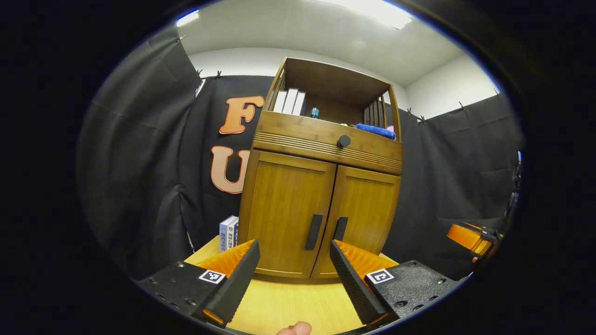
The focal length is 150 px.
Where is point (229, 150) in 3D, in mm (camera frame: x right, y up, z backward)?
(-406, 137, -839)

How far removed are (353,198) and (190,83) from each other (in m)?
1.32

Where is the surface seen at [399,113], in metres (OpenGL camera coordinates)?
(0.816, 0.507, -0.889)

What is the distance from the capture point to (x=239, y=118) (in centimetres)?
84.4

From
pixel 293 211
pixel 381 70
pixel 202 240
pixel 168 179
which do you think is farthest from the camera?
pixel 381 70

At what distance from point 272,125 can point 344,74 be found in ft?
1.70

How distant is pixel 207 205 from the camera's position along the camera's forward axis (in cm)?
84.6

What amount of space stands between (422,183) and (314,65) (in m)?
1.18

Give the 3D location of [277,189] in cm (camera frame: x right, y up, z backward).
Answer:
(-5.6, -6.8, -44.6)

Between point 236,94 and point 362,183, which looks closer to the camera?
point 362,183

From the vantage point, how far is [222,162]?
32.98 inches

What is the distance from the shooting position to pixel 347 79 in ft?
2.02

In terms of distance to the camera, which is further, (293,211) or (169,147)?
(169,147)

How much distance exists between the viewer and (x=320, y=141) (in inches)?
18.23

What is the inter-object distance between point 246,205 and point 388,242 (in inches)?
40.95

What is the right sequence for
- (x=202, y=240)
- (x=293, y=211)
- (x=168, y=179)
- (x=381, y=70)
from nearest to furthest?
(x=293, y=211)
(x=168, y=179)
(x=202, y=240)
(x=381, y=70)

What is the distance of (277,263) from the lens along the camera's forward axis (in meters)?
0.44

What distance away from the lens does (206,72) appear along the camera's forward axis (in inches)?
34.48

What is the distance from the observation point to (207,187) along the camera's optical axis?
2.760 feet

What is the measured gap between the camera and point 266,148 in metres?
0.45

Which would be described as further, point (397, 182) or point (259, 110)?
point (259, 110)

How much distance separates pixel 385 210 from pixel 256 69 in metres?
1.34

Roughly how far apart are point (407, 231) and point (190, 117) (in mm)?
1877
